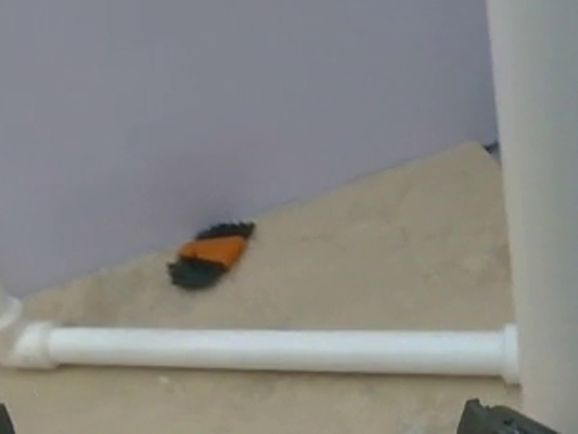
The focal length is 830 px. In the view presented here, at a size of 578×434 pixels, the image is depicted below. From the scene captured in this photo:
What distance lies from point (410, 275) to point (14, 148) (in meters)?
0.293

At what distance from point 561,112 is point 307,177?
51.0cm

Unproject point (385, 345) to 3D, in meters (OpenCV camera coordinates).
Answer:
(0.056, 0.076, 0.481)

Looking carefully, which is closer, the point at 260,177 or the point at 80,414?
the point at 80,414

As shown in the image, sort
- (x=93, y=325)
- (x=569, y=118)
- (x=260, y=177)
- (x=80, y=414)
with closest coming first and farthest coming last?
(x=569, y=118), (x=80, y=414), (x=93, y=325), (x=260, y=177)

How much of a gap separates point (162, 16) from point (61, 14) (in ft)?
0.218

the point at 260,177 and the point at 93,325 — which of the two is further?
the point at 260,177

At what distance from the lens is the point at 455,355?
1.534 ft

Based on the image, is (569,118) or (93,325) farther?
(93,325)

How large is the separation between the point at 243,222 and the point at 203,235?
0.114ft

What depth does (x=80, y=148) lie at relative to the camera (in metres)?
0.595

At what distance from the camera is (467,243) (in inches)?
22.65

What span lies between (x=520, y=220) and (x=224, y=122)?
1.515ft

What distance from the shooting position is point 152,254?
2.122 ft

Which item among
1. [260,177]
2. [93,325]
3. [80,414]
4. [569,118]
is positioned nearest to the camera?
[569,118]

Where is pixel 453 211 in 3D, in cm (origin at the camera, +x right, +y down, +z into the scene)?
(11.9, -0.3, 60.7)

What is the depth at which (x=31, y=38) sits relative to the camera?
1.791ft

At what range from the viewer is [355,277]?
572mm

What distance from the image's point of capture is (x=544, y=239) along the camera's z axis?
0.540ft

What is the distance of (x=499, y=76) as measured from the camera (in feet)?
0.496

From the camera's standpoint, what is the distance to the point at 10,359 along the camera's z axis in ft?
1.821

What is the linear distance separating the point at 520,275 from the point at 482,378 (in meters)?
0.318

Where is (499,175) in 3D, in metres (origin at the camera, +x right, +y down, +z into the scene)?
(0.157, -0.030, 0.629)
